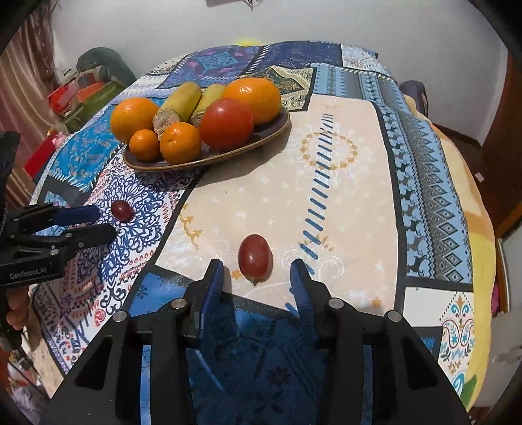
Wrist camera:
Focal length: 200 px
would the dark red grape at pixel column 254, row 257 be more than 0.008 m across Yes.
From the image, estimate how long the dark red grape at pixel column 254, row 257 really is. At its longest, the dark red grape at pixel column 254, row 257 measures roughly 0.028 m.
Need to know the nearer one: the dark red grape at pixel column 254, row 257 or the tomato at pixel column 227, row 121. Measured from the camera, the closer of the dark red grape at pixel column 254, row 257 and the tomato at pixel column 227, row 121 is the dark red grape.
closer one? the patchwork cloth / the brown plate Of the patchwork cloth and the brown plate, the one in front from the camera's view is the patchwork cloth.
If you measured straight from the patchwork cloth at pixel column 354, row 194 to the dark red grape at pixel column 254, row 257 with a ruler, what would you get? Going straight from the patchwork cloth at pixel column 354, row 194 to the dark red grape at pixel column 254, row 257 covers 0.091 m.
